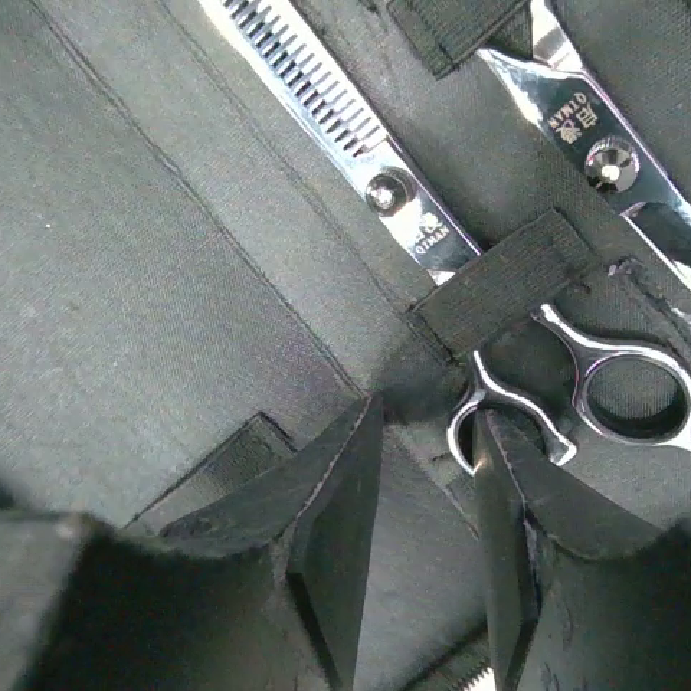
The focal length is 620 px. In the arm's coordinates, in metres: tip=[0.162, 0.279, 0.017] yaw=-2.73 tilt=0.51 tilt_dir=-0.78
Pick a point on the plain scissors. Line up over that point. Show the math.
Plain scissors: pixel (619, 182)
Going straight down, the gripper lands at: (416, 415)
Offset right in the image: about 0.040 m
Offset up in the image: about 0.057 m
Image right, in the arm's axes = (cos(yaw), sin(yaw)) = (cos(-2.73), sin(-2.73)) = (-0.916, -0.400)
Image up, in the arm's axes = (-sin(yaw), cos(yaw)) = (0.400, -0.916)
Move = offset right * image right + offset up * image up = 0.040 * (-0.916, -0.400) + 0.057 * (0.400, -0.916) = (-0.014, -0.068) m
Target = tip + move = (0.162, 0.279) + (-0.014, -0.068) = (0.148, 0.211) m
Length of the move = sqrt((-0.014)^2 + (-0.068)^2) = 0.069 m
Lined up already (within 0.02 m)? 0.069 >= 0.02, so no
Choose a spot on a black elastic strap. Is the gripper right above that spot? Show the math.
Black elastic strap: pixel (504, 281)
Going straight down, the gripper lands at: (416, 415)
Offset right in the image: about 0.019 m
Offset up in the image: about 0.035 m
Image right, in the arm's axes = (cos(yaw), sin(yaw)) = (cos(-2.73), sin(-2.73)) = (-0.916, -0.400)
Image up, in the arm's axes = (-sin(yaw), cos(yaw)) = (0.400, -0.916)
Move = offset right * image right + offset up * image up = 0.019 * (-0.916, -0.400) + 0.035 * (0.400, -0.916) = (-0.003, -0.040) m
Target = tip + move = (0.162, 0.279) + (-0.003, -0.040) = (0.159, 0.239) m
Length of the move = sqrt((-0.003)^2 + (-0.040)^2) = 0.040 m
Lined up (within 0.02 m)? 0.040 >= 0.02, so no
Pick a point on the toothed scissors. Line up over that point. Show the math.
Toothed scissors: pixel (398, 196)
Going straight down, the gripper lands at: (416, 415)
Offset right in the image: about -0.003 m
Offset up in the image: about 0.053 m
Image right, in the arm's axes = (cos(yaw), sin(yaw)) = (cos(-2.73), sin(-2.73)) = (-0.916, -0.400)
Image up, in the arm's axes = (-sin(yaw), cos(yaw)) = (0.400, -0.916)
Move = offset right * image right + offset up * image up = -0.003 * (-0.916, -0.400) + 0.053 * (0.400, -0.916) = (0.024, -0.047) m
Target = tip + move = (0.162, 0.279) + (0.024, -0.047) = (0.186, 0.232) m
Length of the move = sqrt(0.024^2 + (-0.047)^2) = 0.053 m
Lined up already (within 0.02 m)? 0.053 >= 0.02, so no
